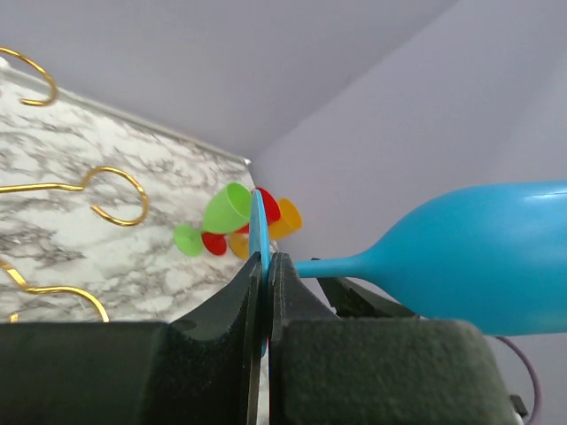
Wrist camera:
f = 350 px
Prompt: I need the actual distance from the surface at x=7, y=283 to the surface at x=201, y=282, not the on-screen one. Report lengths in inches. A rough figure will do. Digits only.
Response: 13

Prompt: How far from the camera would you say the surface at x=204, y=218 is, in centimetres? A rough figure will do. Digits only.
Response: 67

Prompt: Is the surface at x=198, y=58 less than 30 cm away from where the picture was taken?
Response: No.

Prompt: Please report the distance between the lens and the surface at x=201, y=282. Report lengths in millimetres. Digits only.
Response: 699

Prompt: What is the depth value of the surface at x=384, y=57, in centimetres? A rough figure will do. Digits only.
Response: 93

